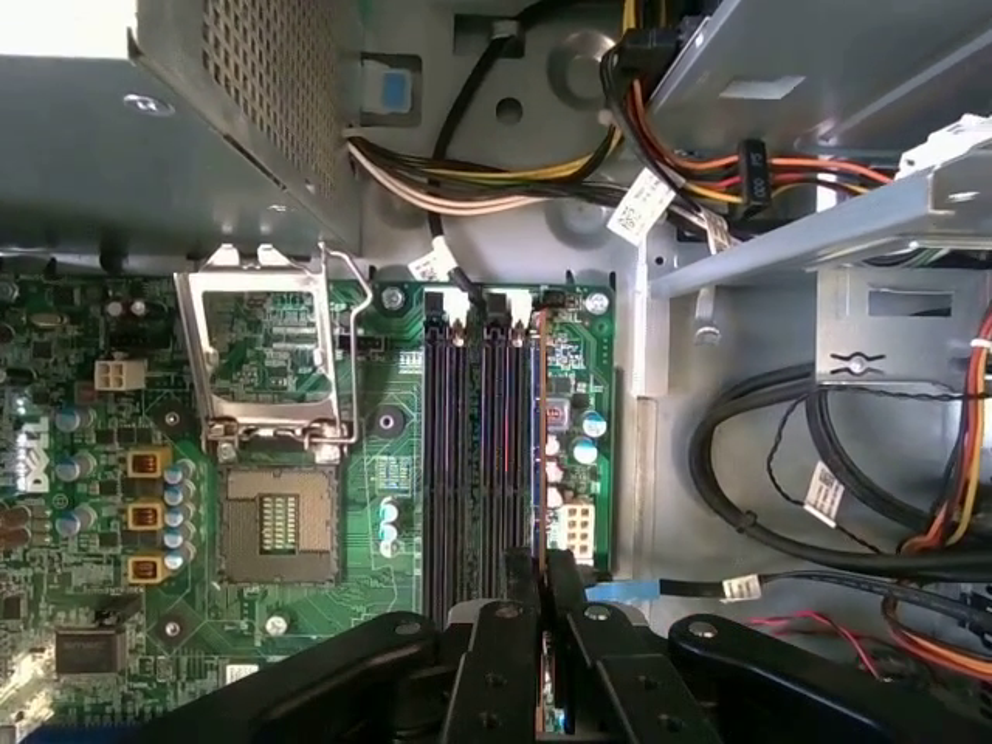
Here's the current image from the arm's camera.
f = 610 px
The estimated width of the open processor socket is 4.1 cm.
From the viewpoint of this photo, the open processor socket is 21.6 cm away.
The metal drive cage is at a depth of 16.5 cm.
